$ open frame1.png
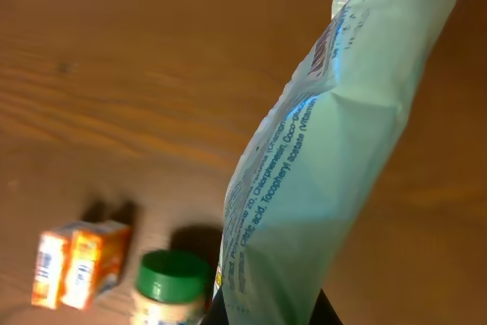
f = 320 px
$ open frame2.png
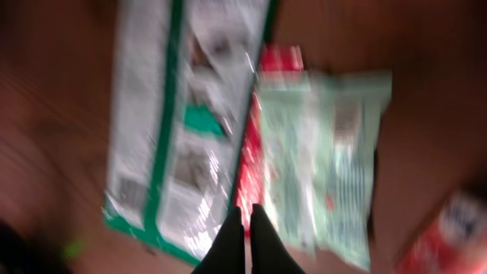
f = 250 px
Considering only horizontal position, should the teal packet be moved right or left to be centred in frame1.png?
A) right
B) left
B
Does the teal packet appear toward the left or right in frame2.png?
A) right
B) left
A
